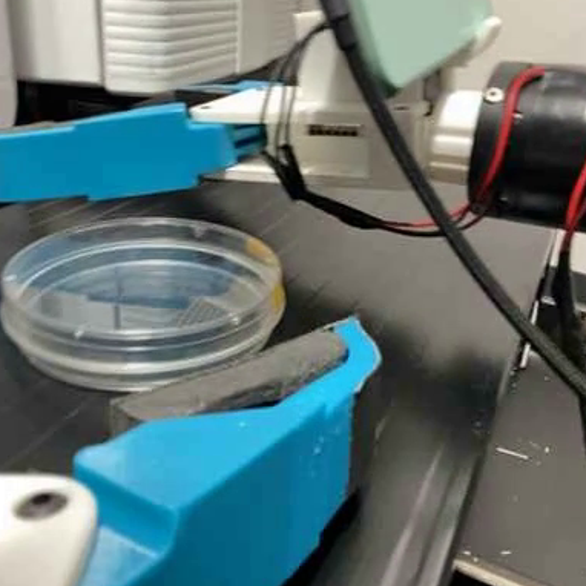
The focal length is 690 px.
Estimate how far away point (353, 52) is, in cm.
16.2
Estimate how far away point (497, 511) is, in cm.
37.4
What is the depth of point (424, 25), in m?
0.199
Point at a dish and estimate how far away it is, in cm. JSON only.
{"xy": [146, 296], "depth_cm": 23.5}
